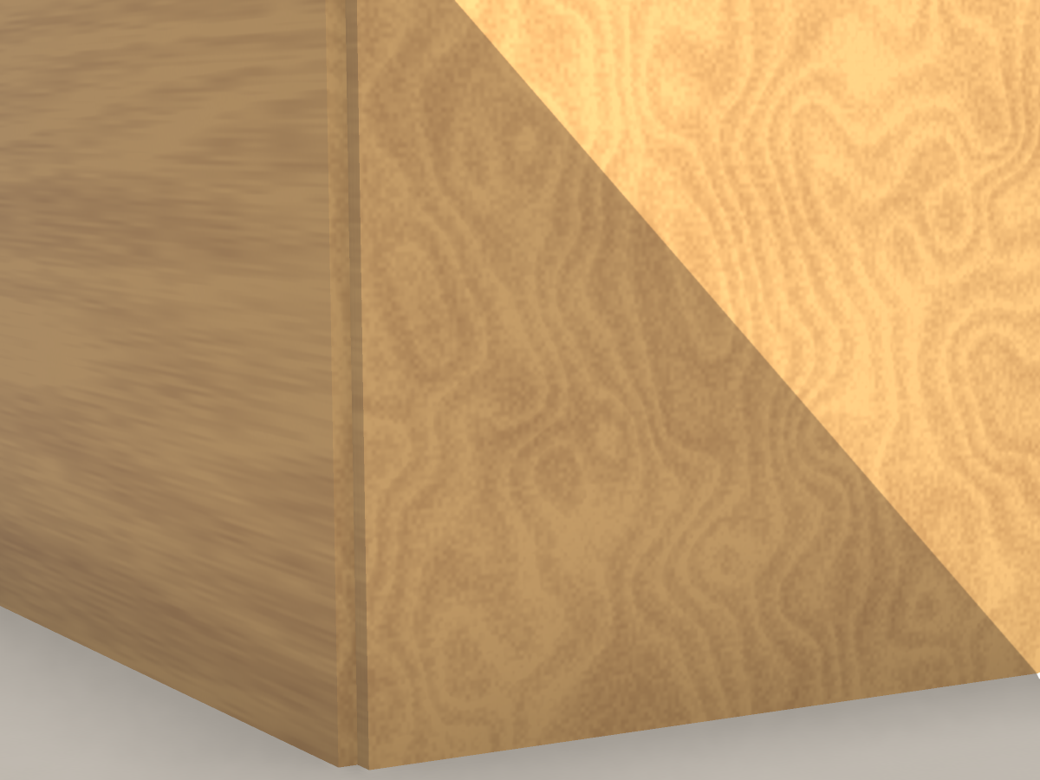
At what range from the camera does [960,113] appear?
1.576 feet

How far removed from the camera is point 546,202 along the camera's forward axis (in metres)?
0.439

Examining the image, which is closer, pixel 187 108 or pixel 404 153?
pixel 404 153

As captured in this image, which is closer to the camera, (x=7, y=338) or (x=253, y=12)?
(x=253, y=12)

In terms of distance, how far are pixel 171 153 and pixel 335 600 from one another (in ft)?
0.318

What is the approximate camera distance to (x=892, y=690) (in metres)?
0.484

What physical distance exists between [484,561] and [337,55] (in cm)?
8.6

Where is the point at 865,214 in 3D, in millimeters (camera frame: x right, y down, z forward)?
(61, -31, 472)

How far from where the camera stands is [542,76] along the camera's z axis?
1.432 ft

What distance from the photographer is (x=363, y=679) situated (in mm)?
431

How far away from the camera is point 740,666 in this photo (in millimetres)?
467

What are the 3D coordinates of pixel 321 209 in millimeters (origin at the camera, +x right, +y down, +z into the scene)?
(-32, -29, 427)

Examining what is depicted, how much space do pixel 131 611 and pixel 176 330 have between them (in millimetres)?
62

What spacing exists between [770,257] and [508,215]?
0.174 feet

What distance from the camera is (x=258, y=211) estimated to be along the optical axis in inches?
17.64

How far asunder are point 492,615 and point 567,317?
51 mm

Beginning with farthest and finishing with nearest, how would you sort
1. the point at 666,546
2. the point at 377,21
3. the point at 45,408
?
the point at 45,408
the point at 666,546
the point at 377,21

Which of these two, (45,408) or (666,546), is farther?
(45,408)

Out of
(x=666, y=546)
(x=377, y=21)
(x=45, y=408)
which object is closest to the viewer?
(x=377, y=21)

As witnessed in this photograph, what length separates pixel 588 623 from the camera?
1.477 ft

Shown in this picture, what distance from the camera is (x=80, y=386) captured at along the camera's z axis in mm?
528

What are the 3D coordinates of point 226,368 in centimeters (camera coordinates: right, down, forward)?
(-5.1, -0.4, 46.4)

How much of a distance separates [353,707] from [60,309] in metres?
0.139
